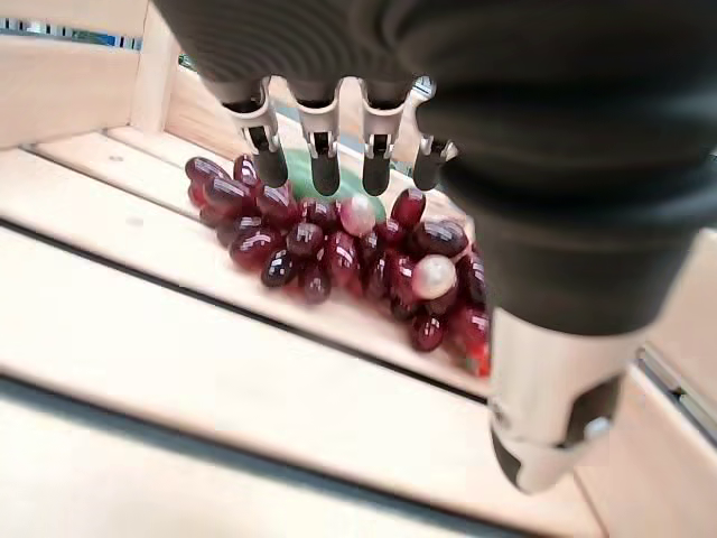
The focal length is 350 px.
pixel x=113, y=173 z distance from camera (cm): 26.4
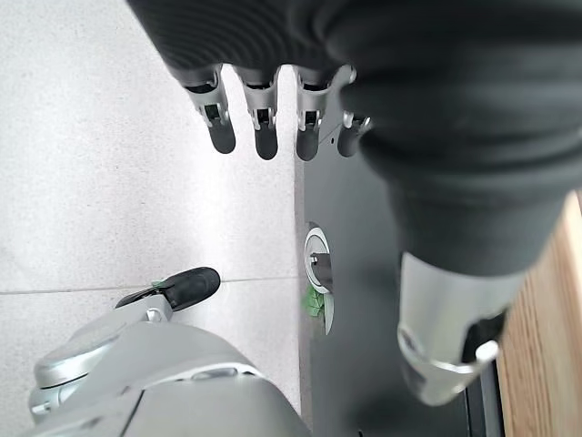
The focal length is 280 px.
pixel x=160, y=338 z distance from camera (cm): 19.1
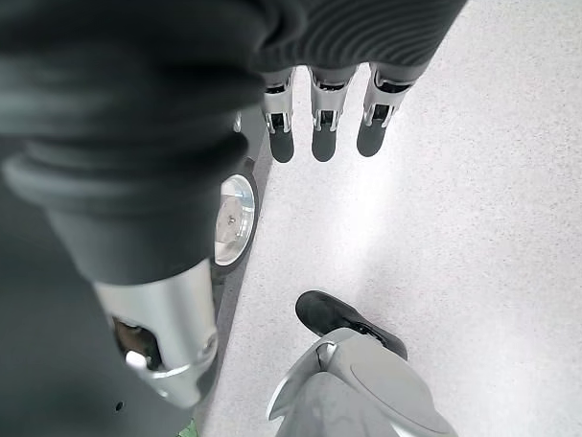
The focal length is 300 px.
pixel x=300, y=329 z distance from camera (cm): 52.1
